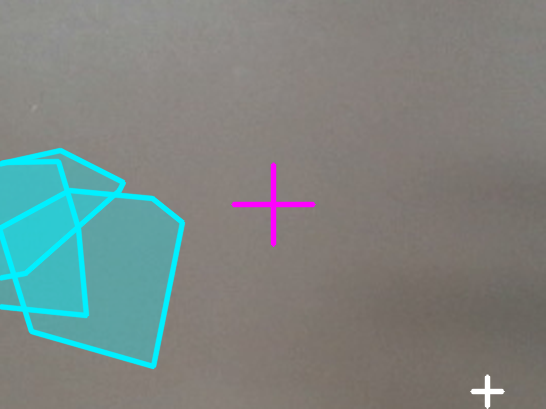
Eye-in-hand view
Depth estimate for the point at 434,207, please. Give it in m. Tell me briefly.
About 0.626m from the camera.
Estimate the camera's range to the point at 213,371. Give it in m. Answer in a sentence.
It's about 0.662m away.
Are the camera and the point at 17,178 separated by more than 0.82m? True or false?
false
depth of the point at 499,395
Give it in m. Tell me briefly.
Approximately 0.649m.
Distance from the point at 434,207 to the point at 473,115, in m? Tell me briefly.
Approximately 0.077m.
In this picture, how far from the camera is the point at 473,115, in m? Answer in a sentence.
Its depth is about 0.612m.
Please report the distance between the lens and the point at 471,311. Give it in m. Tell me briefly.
Estimated at 0.638m.
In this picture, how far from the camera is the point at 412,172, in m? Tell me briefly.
Looks like 0.622m.
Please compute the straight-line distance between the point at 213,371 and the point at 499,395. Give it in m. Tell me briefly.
Just about 0.237m.
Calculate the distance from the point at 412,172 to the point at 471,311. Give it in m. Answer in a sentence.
My estimate is 0.124m.
